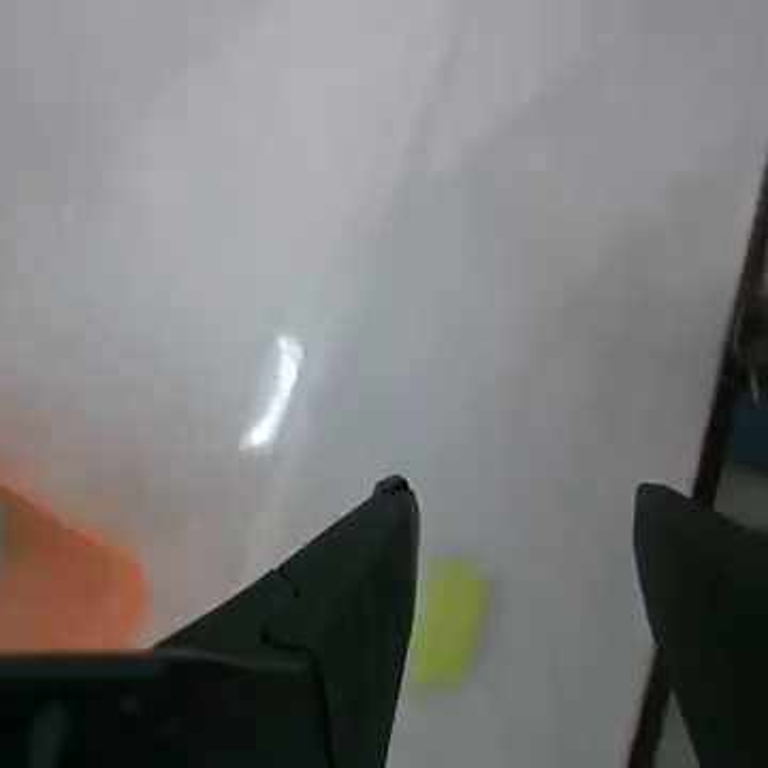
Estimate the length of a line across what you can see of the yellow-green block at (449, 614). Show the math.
Actual size ≈ 6.9 cm
Edge pixels: (434, 687), (461, 559)
Apparent size = √((461 - 434)² + (687 - 559)²) = 131 px
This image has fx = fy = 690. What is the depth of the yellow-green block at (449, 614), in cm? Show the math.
Distance = focal length · actual size / apparent size = 690 · 6.9 / 131 = 36.3 cm
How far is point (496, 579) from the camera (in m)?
0.394
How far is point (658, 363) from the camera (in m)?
0.454
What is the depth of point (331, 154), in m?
0.370
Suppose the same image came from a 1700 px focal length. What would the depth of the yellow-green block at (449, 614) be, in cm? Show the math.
Distance = focal length · actual size / apparent size = 1700 · 6.9 / 131 = 89.5 cm
